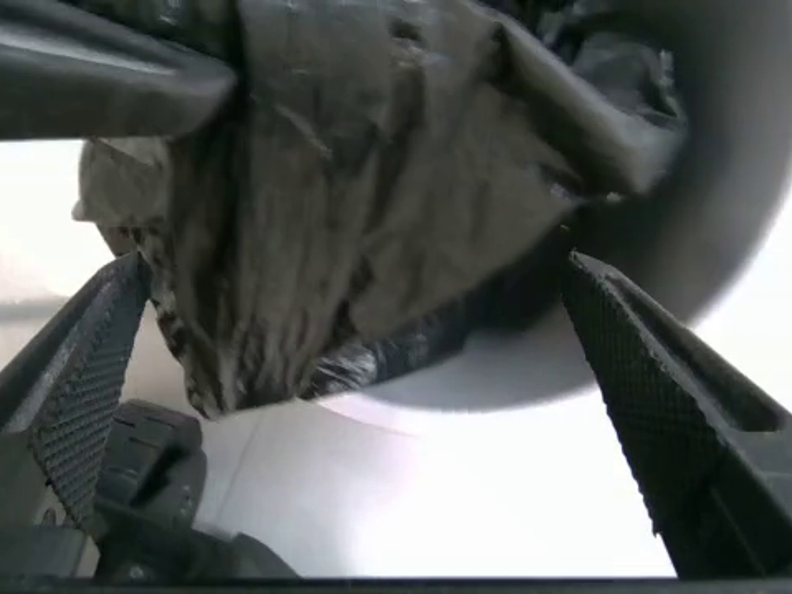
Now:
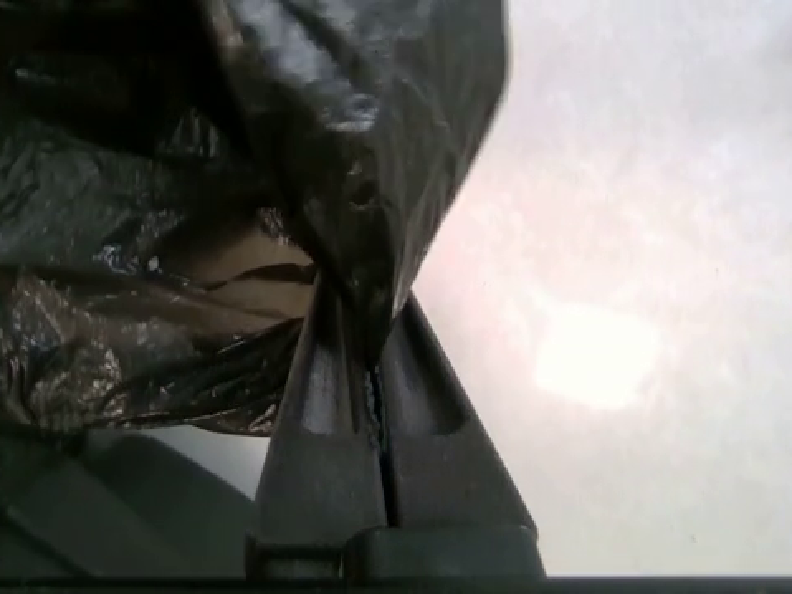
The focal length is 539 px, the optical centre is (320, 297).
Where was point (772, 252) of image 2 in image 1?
out of view
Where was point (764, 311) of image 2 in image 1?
out of view
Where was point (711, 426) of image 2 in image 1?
out of view
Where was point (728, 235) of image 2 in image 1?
out of view
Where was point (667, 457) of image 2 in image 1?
out of view
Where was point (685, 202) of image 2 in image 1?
out of view
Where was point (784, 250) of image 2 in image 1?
out of view
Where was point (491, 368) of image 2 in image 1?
[607, 538]
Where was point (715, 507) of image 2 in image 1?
out of view
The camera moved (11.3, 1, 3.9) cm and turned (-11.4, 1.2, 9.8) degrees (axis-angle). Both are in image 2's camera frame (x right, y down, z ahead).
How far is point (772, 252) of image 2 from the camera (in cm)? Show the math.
In image 1: out of view, so can't triangulate
Estimated depth ~ 39.3 cm
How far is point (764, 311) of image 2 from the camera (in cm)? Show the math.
In image 1: out of view, so can't triangulate
Estimated depth ~ 40.1 cm
